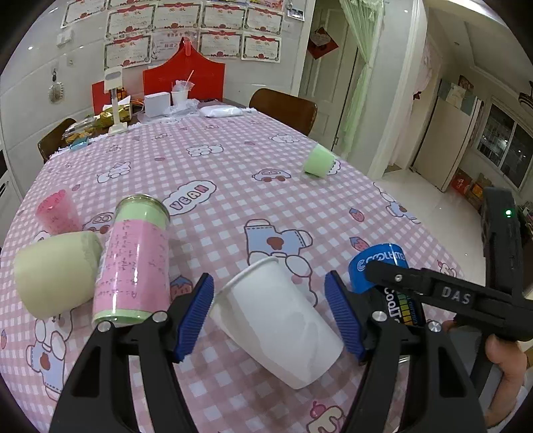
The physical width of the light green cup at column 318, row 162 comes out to 47 millimeters.
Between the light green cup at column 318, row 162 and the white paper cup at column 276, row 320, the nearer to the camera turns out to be the white paper cup.
